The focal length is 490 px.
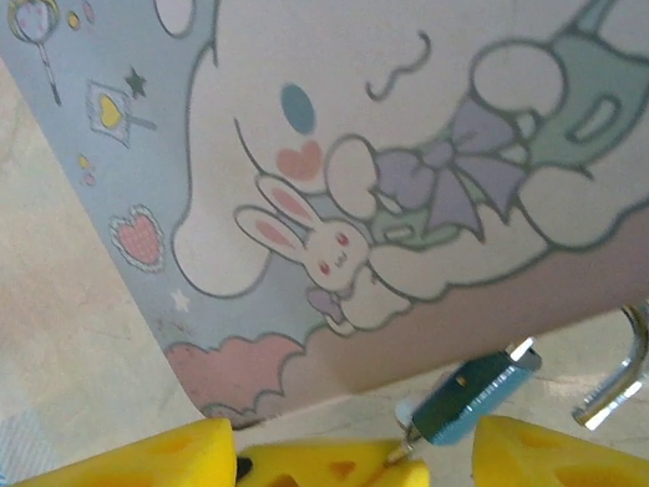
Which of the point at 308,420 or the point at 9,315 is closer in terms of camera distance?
the point at 308,420

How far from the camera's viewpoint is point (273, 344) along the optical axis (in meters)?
0.097

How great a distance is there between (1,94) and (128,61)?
0.859ft

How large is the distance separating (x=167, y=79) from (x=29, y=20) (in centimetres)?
4.4

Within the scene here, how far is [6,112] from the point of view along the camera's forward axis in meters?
0.302

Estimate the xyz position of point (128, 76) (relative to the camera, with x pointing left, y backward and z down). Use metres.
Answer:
(0.038, -0.097, -0.032)

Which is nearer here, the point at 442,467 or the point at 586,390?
the point at 586,390

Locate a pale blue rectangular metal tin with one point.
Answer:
(388, 145)

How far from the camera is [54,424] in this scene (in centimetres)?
41.6

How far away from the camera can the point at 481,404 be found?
93mm

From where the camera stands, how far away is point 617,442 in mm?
134

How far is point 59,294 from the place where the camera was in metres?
0.334

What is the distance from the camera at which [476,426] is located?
8.9 cm

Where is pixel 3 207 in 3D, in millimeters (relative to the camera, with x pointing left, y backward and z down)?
(223, -347, -25)

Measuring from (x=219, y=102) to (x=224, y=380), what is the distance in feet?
0.193

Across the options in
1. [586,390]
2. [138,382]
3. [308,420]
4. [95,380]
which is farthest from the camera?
[95,380]

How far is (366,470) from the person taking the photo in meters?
0.107

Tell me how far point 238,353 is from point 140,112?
0.052 m
